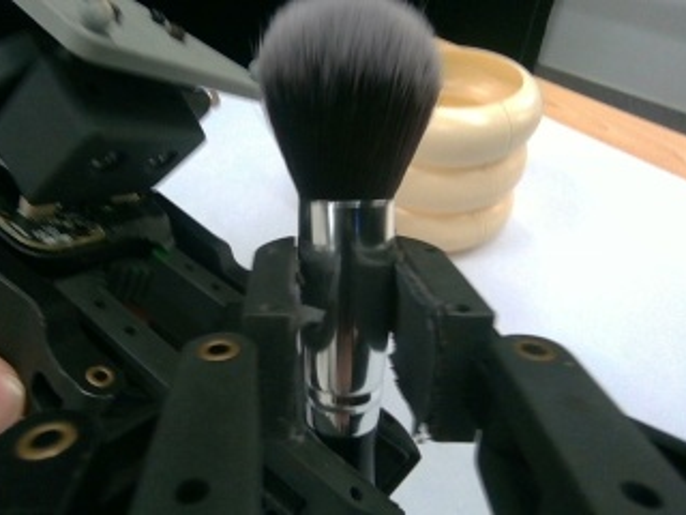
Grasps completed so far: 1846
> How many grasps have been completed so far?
So far, 1846 grasps have been completed.
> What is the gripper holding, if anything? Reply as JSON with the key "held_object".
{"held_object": "makeup brush"}
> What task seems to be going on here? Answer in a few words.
Picking up a makeup brush
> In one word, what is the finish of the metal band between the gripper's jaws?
Shiny
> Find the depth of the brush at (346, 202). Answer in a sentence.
The picture puts the brush at (346, 202) at a depth of 81mm.
